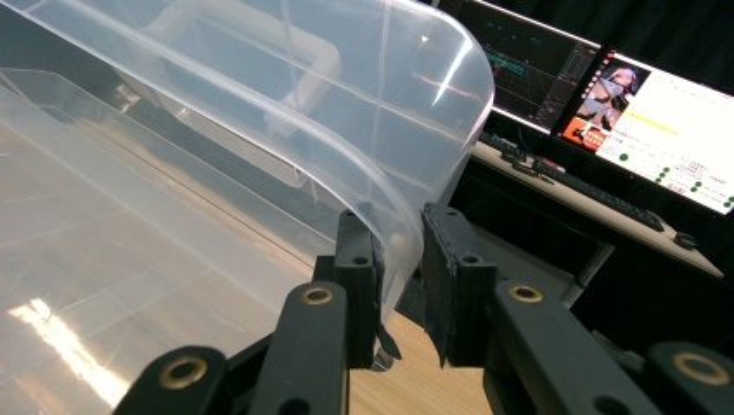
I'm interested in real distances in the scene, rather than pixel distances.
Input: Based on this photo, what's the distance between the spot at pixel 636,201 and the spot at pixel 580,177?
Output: about 24 cm
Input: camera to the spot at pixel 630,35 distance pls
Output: about 134 cm
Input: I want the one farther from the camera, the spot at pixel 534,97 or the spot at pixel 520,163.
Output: the spot at pixel 534,97
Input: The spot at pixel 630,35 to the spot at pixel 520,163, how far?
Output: about 66 cm
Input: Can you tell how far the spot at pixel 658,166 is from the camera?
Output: about 131 cm
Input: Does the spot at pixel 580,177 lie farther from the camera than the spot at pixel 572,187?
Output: yes
